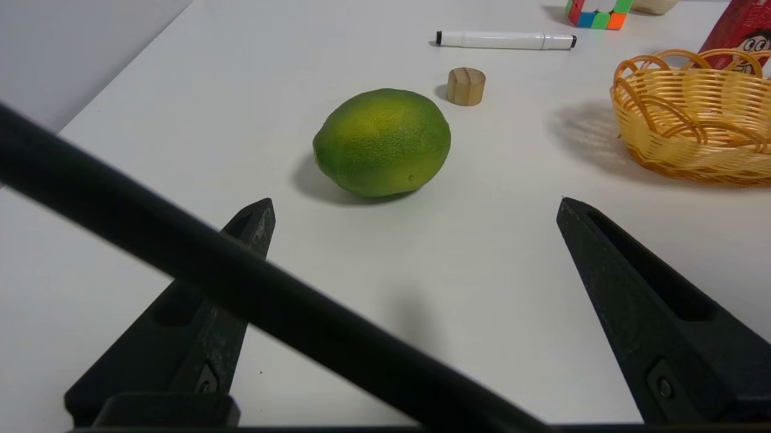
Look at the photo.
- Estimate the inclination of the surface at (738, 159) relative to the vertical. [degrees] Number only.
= 22
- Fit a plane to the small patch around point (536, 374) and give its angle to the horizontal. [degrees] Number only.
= 0
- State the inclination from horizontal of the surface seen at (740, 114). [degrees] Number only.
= 38
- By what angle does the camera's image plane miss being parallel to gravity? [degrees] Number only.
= 46
